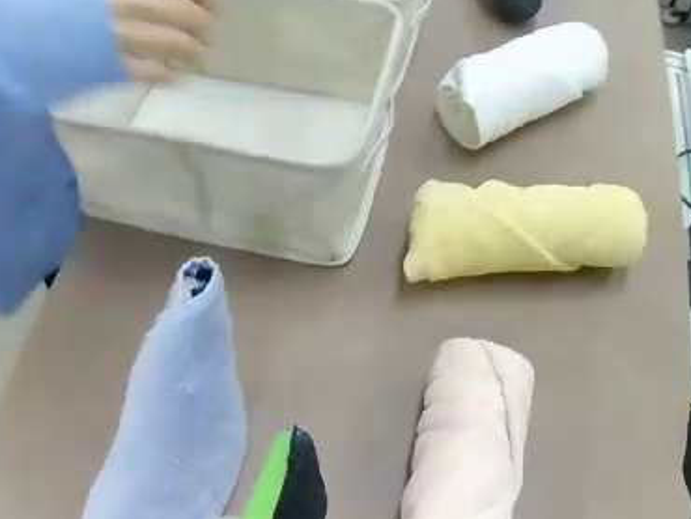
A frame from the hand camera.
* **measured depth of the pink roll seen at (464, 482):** 442 mm.
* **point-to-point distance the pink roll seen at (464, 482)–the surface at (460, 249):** 205 mm.
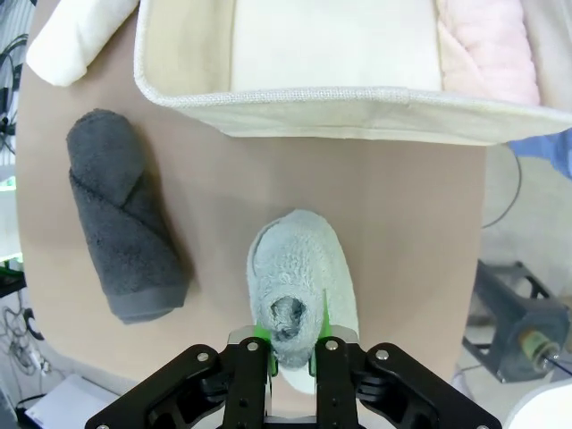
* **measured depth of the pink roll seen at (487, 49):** 178 mm.
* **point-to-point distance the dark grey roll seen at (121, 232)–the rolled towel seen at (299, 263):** 193 mm.
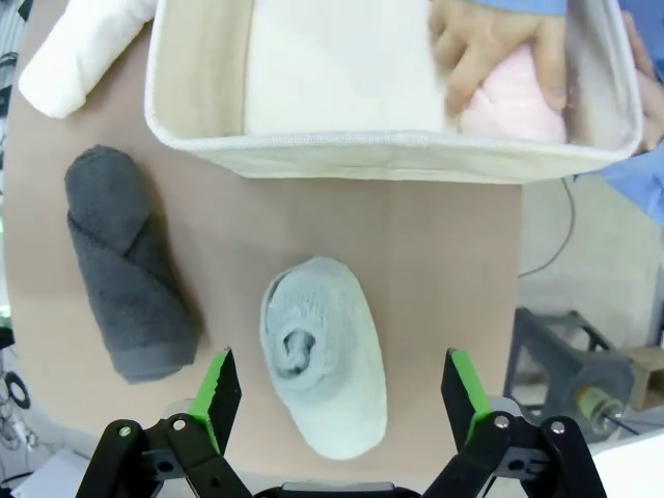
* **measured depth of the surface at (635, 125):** 156 mm.
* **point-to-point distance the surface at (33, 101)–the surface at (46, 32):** 174 mm.
